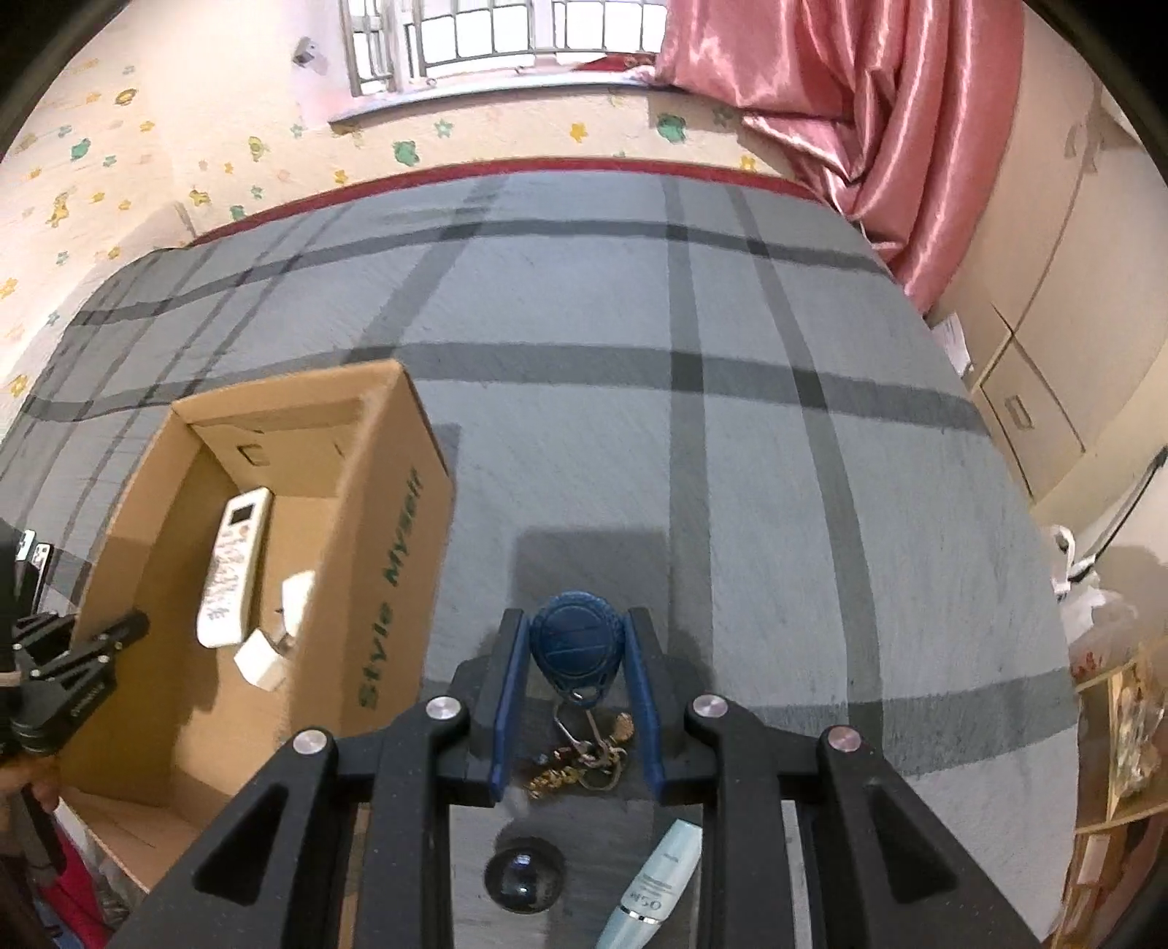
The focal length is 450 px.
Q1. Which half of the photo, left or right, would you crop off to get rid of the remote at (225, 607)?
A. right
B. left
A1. B.

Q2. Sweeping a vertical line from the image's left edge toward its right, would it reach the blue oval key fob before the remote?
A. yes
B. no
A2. B.

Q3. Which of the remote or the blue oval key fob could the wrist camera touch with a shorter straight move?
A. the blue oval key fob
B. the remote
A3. A.

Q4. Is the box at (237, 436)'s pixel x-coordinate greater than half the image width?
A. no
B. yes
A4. A.

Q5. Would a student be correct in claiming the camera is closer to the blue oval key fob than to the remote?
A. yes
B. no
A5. A.

